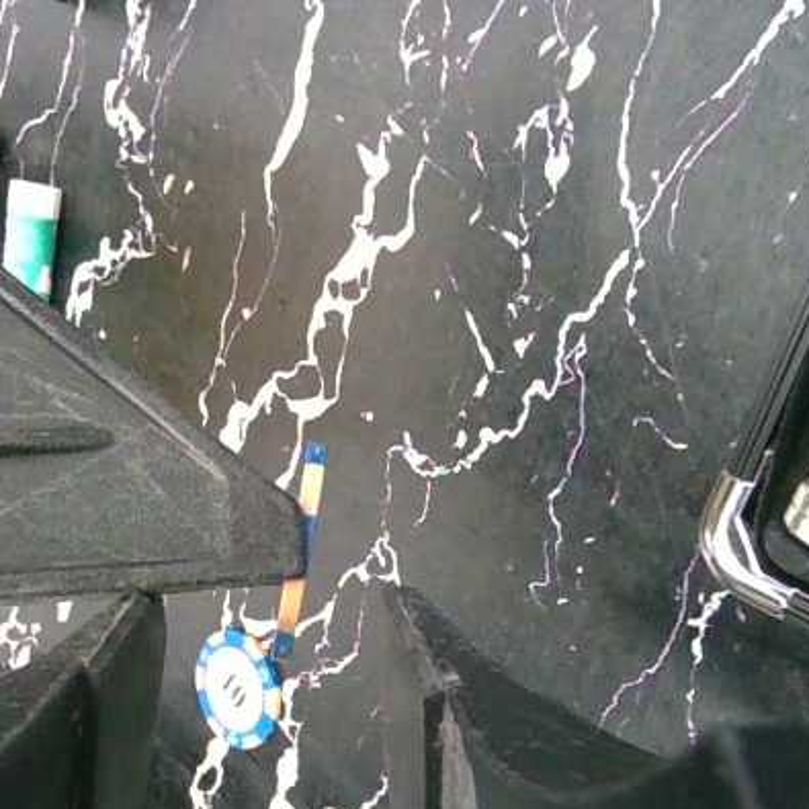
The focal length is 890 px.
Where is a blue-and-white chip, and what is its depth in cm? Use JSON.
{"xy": [236, 674], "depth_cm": 29.7}
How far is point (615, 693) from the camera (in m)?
0.206
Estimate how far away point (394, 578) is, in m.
0.250
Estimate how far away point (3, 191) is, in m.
0.390
